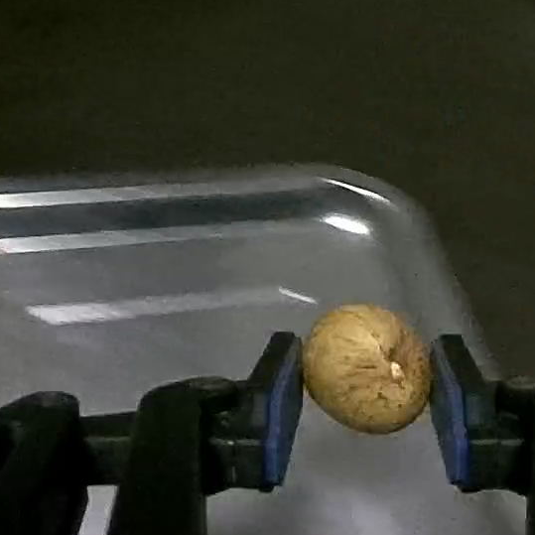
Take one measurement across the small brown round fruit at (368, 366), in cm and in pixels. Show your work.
Real size ≈ 2.8 cm
Edge pixels: (368, 304), (368, 434)
Apparent size = 434 - 304 = 130 px
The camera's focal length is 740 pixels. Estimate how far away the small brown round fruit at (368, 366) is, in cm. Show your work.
Depth = focal length * real size / apparent size = 740 * 2.8 / 130 = 15.9 cm
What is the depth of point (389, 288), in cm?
29.0
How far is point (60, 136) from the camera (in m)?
0.307
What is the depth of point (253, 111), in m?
0.349
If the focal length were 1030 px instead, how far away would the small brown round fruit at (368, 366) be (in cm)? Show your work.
Depth = focal length * real size / apparent size = 1030 * 2.8 / 130 = 22.2 cm
